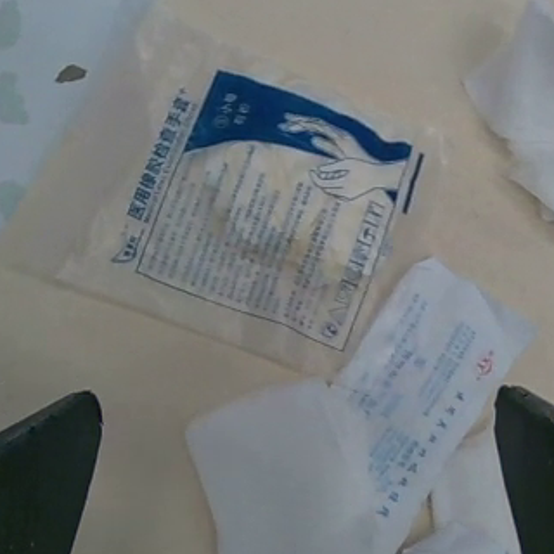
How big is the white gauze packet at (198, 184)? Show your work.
Real size ≈ 12.6 cm
Opposite edges: (72, 129), (401, 275)
Size in pixels = √((401 − 72)² + (275 − 129)²) = 360 px
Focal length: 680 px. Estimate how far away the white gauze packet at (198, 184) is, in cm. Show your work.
Depth = focal length × real size ÷ size in pixels = 680 × 12.6 ÷ 360 = 23.8 cm
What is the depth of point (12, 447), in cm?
10.8
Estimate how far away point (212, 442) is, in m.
0.220
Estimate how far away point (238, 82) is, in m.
0.243
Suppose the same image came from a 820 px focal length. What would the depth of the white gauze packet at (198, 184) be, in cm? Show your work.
Depth = focal length × real size ÷ size in pixels = 820 × 12.6 ÷ 360 = 28.7 cm
